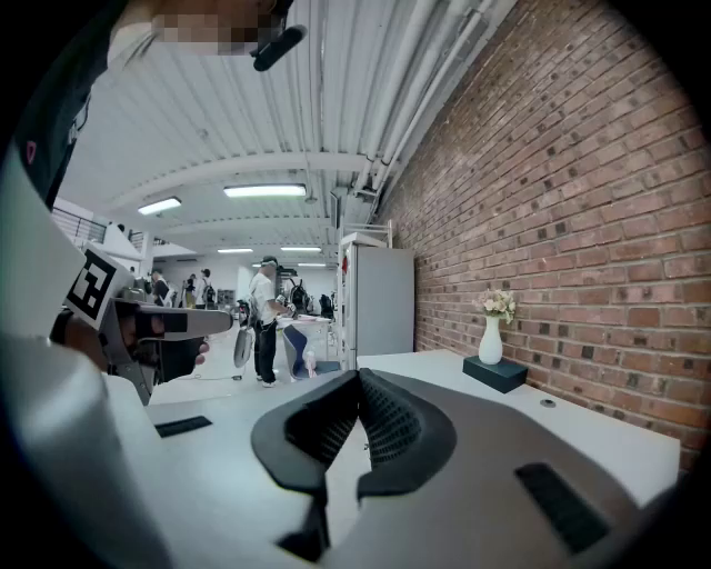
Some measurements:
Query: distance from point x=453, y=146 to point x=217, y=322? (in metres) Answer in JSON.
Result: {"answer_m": 1.52}
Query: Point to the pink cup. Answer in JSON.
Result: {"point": null}
